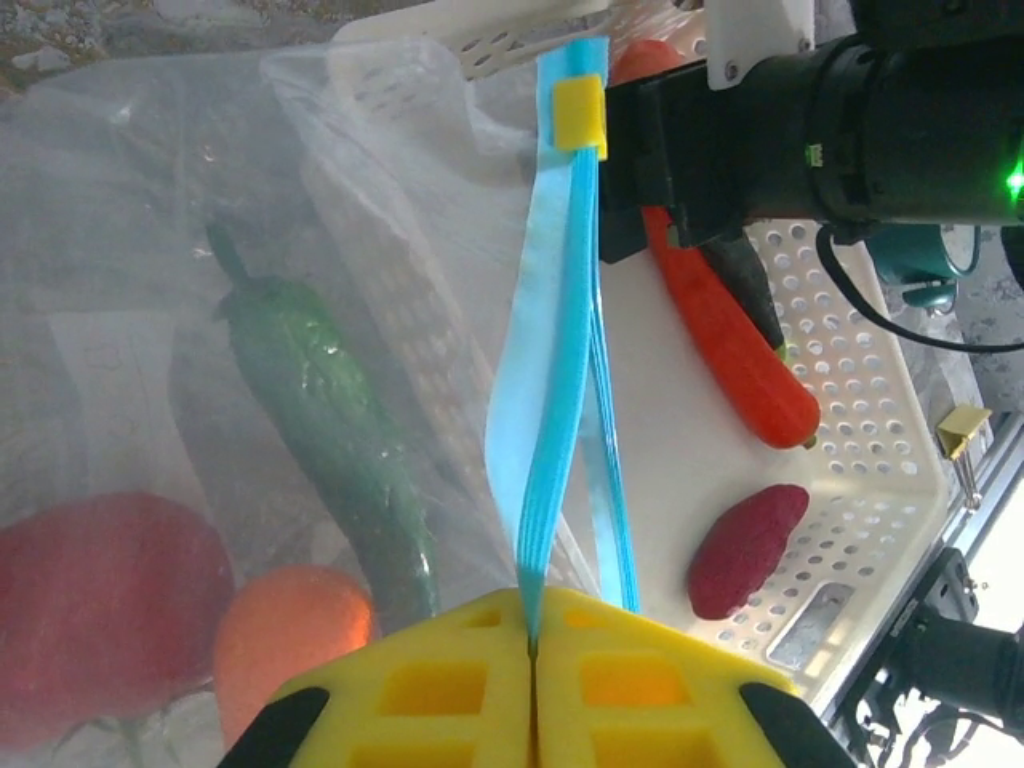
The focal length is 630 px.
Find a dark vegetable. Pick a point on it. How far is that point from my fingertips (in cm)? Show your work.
Where the fingertips would meet: pixel (528, 621), depth ≈ 9.3 cm
Dark vegetable: pixel (296, 364), depth ≈ 25.9 cm
Forward = object depth - fingertip depth = 25.9 - 9.3 = 16.6 cm
Right of the fingertips ≈ -9.3 cm
Down from the fingertips ≈ -4.4 cm
Total distance = √(forward² + right² + down²) = √(16.6² + (-9.3)² + (-4.4)²) = 19.5 cm
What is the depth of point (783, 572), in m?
0.38
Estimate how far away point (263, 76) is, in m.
0.26
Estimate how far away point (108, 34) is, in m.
0.23
